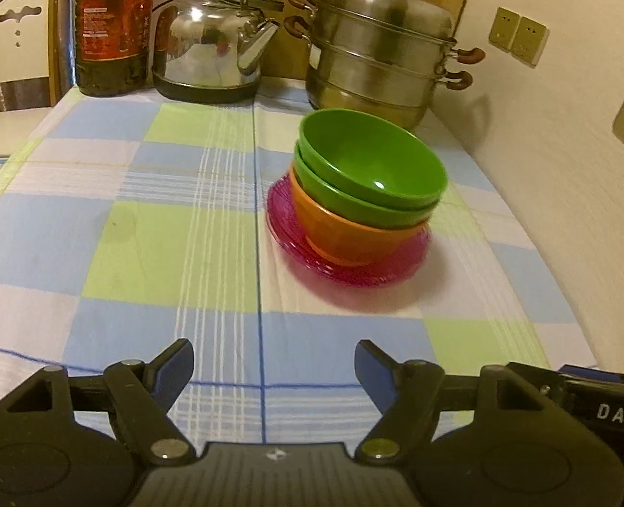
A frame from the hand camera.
From the camera, how far is the spot at (225, 186)?
18.4 inches
How far is the spot at (234, 246) from me, looking through this camera?
15.6 inches
Measure how far the spot at (225, 186) and the spot at (234, 246) are from each other.
4.4 inches
So how far is the spot at (474, 88) from the spot at (334, 142)?
21.9 inches
